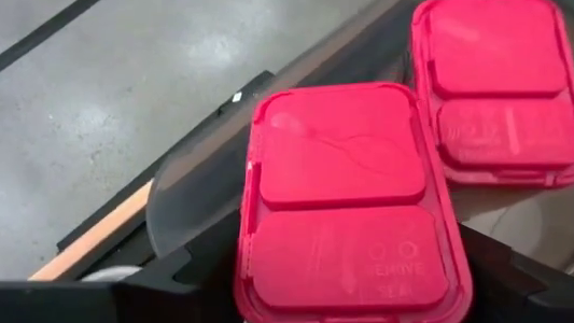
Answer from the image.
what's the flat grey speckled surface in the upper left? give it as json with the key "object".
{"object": "floor"}
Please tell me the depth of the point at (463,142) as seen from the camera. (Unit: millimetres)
about 100 mm
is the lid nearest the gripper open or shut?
it's shut.
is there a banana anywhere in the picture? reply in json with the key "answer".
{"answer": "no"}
